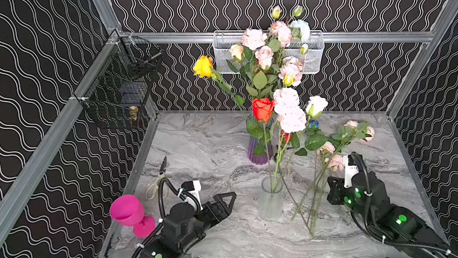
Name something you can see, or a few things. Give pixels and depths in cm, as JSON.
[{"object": "clear glass jar", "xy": [271, 195], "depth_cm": 81.5}, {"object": "yellow rose stem", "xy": [202, 65], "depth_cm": 77.7}, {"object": "cream rose stem", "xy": [237, 51], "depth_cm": 81.0}, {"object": "brass padlock", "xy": [133, 109], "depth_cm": 82.9}]
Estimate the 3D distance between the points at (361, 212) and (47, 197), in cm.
79.1
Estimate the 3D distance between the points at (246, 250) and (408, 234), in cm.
50.2
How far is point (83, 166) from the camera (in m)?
0.775
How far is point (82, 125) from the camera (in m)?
0.771
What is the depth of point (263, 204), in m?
0.817
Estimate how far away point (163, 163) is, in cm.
103.3
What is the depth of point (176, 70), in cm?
108.7
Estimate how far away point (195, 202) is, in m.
0.660
